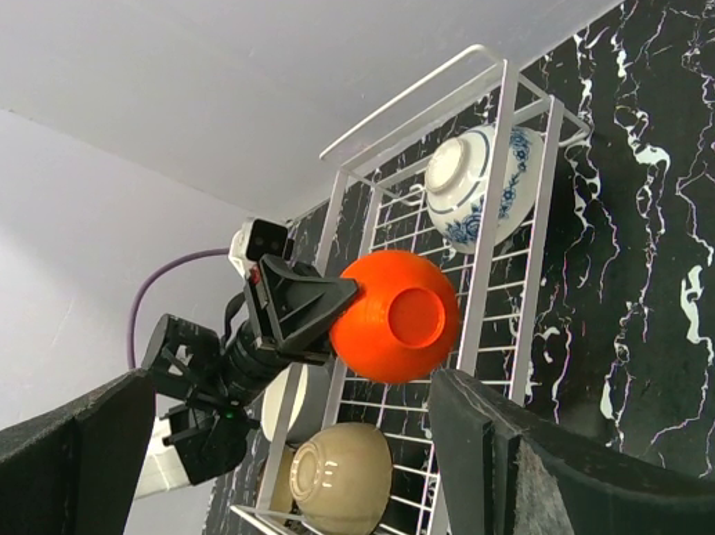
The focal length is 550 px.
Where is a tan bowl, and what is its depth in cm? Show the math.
Position in the image: (340, 470)
Edges: (323, 531), (359, 423)
Apparent size = sqrt((359 - 323)^2 + (531 - 423)^2) = 114 px
True size ≈ 10.0 cm
Depth = focal length * true size / apparent size = 550 * 10.0 / 114 = 48.2 cm
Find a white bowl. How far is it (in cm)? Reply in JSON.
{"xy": [457, 173], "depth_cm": 43.6}
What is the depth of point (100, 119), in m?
0.899
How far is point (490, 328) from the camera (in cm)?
49.7
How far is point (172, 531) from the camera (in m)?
0.985
